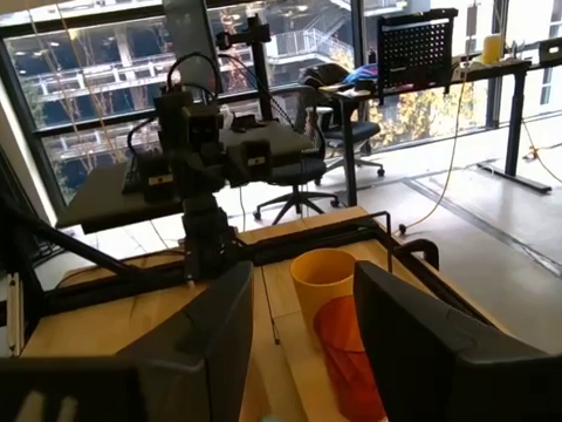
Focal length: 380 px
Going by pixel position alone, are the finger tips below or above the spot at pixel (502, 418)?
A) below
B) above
B) above
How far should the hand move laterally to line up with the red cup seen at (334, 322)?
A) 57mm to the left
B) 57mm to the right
B) 57mm to the right
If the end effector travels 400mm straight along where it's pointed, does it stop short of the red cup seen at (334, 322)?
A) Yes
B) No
B) No
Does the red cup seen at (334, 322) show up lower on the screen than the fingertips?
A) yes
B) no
A) yes
